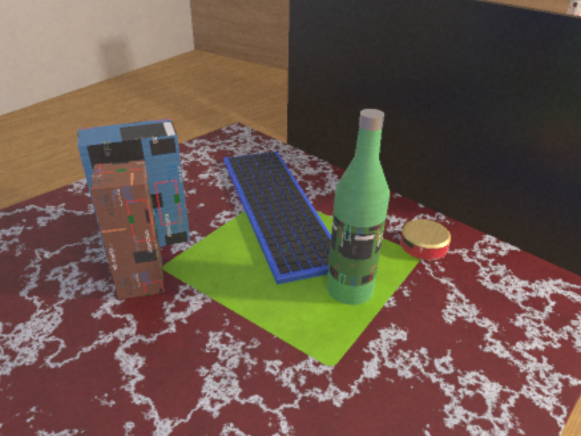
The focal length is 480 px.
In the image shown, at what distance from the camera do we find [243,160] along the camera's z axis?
1097 millimetres

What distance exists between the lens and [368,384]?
0.630 meters

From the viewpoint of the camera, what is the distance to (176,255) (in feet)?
2.756

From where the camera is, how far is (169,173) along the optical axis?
2.579 ft

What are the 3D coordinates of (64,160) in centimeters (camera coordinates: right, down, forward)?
(-123.3, -31.5, 263.7)

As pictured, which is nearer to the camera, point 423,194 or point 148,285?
point 148,285

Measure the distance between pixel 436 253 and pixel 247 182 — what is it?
0.416m

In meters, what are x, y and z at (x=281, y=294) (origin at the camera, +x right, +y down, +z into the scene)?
(-0.015, 0.122, 0.766)

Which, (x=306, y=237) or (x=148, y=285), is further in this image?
(x=306, y=237)

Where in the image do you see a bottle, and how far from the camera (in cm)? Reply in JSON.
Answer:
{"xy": [359, 217], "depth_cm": 65.5}

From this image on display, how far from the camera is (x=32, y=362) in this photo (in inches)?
25.58

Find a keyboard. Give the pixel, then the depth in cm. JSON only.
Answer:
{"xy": [281, 217], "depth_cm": 91.3}

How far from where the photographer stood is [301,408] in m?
0.600

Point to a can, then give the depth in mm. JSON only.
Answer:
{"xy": [424, 239], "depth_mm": 834}

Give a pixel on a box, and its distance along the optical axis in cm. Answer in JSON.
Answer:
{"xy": [128, 227], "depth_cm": 68.1}

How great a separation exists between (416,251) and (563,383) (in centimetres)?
29.4

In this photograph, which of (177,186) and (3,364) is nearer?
(3,364)

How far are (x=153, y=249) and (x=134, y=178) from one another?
114 millimetres

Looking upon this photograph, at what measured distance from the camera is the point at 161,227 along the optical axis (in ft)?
2.748

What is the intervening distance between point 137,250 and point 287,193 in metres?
0.367

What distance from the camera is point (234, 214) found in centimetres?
94.8
